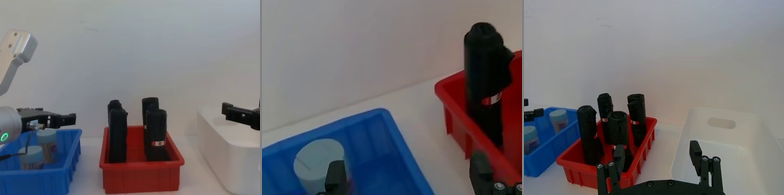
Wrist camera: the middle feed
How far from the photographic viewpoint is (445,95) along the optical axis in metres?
0.359

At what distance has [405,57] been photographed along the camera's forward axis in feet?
1.503

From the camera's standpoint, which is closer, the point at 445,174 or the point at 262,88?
the point at 445,174

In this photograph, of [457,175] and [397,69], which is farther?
[397,69]

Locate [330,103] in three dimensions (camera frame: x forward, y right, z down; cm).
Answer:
(46.0, -9.1, 0.8)

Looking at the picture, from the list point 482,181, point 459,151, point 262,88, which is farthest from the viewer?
point 262,88

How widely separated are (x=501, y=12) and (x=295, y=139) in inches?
13.96

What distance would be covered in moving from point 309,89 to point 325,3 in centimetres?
12.7

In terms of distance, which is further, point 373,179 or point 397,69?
point 397,69

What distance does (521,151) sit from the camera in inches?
14.44

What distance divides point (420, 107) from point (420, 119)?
26 millimetres

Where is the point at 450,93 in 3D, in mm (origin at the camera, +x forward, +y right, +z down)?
(380, 72, -5)

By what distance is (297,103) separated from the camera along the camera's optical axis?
0.440m

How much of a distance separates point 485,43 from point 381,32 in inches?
7.30

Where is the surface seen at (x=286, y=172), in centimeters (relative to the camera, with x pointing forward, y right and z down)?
(34.4, -11.5, 8.1)

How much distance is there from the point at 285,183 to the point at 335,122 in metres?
0.091

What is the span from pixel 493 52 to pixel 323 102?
0.883 ft

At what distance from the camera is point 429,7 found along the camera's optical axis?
1.383 ft

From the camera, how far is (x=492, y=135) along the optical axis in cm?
34.2

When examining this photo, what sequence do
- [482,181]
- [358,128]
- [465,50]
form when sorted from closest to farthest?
[482,181], [465,50], [358,128]

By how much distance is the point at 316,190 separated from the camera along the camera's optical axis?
27.4cm

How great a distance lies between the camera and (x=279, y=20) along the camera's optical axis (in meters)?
0.363

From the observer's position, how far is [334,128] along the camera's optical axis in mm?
333
